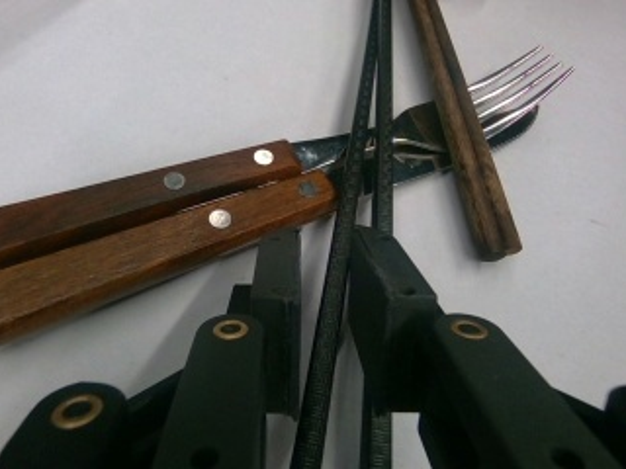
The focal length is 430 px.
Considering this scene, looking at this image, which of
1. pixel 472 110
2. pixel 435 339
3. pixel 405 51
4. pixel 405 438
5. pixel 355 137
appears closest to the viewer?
pixel 435 339

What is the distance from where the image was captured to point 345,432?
0.101 metres

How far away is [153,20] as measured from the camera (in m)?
0.158

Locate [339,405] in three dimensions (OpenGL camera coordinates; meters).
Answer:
(0.006, -0.041, -0.102)

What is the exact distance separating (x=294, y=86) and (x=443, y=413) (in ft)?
0.413

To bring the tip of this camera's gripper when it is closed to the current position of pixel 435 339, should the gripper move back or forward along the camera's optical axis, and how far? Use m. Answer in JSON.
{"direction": "back", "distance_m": 0.046}

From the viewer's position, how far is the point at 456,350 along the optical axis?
65 millimetres

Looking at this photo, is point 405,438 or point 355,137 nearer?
point 405,438

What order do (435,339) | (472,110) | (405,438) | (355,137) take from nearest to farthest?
(435,339) < (405,438) < (355,137) < (472,110)

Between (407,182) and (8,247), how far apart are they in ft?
0.385

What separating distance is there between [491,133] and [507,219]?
0.044 metres

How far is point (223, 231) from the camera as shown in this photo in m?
0.110

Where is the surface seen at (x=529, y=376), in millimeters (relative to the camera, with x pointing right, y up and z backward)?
(30, -20, -60)

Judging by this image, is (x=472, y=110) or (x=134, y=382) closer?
(x=134, y=382)

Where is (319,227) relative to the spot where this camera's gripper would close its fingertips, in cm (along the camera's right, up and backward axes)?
(0.0, 0.9, -1.1)

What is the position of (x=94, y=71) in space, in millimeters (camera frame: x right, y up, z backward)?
(-75, 56, -141)

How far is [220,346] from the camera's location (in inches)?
2.54

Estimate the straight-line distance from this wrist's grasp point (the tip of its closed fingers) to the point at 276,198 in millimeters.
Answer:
22

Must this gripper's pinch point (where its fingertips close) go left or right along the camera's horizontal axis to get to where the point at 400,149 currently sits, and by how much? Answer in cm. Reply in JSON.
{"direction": "right", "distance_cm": 2.7}

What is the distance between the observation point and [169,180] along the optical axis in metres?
0.115

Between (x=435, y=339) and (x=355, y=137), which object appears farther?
(x=355, y=137)

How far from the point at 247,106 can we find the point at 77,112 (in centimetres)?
5.6

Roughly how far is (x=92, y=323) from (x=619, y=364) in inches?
5.87

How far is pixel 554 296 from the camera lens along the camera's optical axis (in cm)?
13.8

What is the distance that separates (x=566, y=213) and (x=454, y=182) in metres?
0.042

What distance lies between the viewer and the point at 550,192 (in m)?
0.159

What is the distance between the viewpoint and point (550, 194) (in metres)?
0.159
